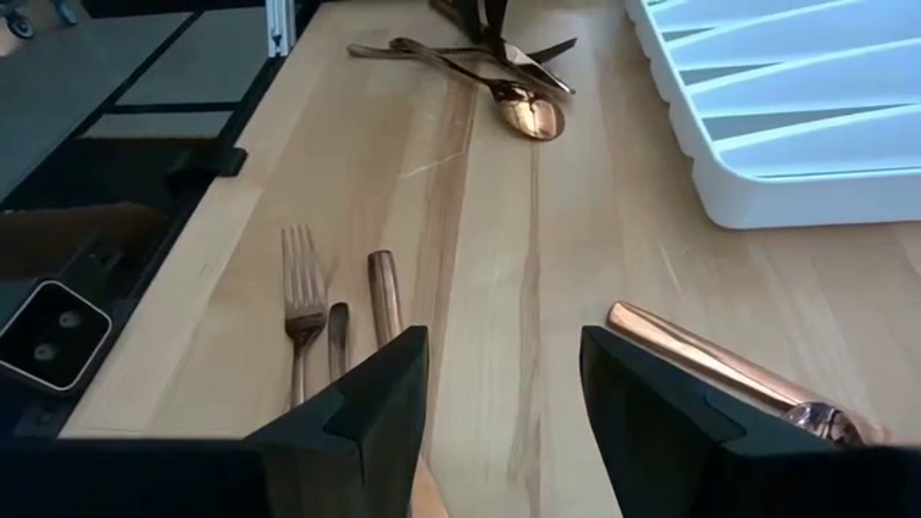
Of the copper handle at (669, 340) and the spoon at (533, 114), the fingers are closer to the copper handle.
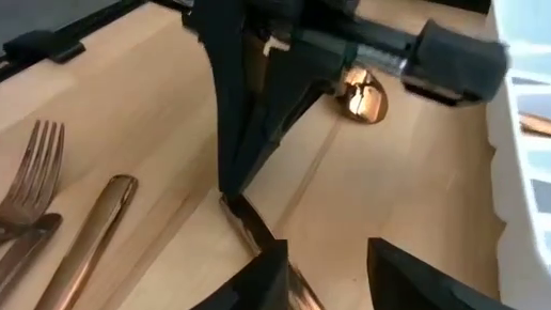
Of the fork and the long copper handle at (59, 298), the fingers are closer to the long copper handle.
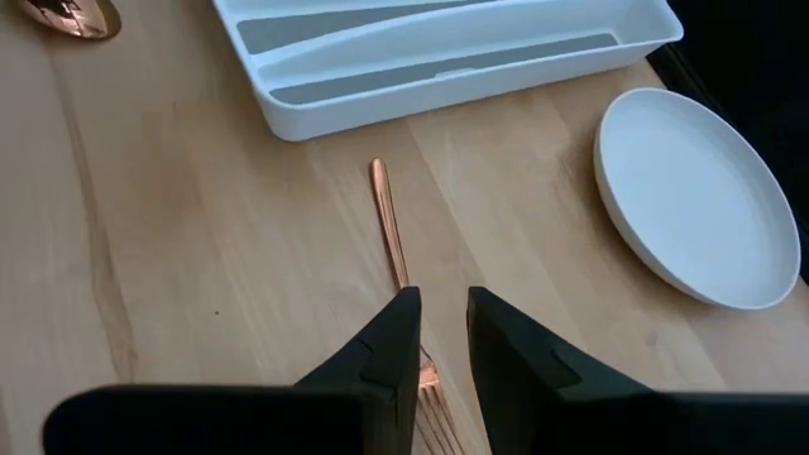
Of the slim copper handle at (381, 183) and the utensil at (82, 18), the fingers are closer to the slim copper handle.
